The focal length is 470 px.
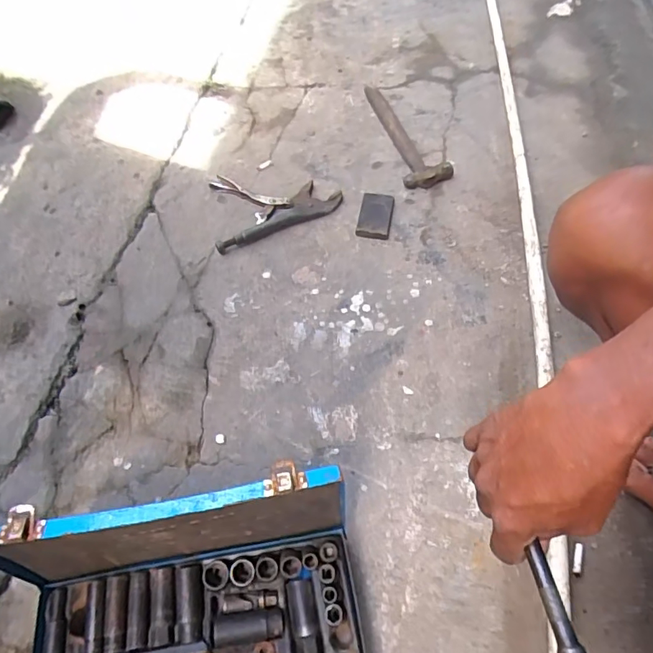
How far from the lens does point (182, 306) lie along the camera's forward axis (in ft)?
2.204

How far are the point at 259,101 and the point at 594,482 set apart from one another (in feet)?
2.831

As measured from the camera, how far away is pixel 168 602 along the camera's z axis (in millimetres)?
451

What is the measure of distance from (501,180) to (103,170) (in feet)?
2.266

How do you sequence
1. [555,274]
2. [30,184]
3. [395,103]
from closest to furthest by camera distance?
[555,274], [30,184], [395,103]

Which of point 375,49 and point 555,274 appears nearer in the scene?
point 555,274

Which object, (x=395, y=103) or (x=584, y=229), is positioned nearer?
(x=584, y=229)

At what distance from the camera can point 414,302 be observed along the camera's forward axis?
2.263 feet

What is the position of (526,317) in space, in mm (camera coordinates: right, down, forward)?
(286, -13, 676)

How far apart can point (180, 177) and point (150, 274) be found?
0.207 m

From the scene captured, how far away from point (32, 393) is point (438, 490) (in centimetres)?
52.0

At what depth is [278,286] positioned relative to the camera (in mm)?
701

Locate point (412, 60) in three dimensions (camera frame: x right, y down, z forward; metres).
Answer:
(0.175, -0.543, 0.965)

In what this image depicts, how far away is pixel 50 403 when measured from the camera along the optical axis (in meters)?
0.602

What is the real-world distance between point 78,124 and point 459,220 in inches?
28.26

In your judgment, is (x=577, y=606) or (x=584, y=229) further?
(x=577, y=606)

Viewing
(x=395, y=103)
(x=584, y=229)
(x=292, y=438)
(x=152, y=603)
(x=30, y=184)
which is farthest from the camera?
(x=395, y=103)

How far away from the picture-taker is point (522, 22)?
40.73 inches

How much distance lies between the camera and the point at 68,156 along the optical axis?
2.746ft

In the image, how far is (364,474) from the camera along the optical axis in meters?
0.557

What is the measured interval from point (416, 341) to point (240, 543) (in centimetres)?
34.0

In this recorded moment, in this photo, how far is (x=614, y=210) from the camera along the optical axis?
12.89 inches

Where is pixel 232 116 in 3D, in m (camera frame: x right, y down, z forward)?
(-0.177, -0.393, 0.885)
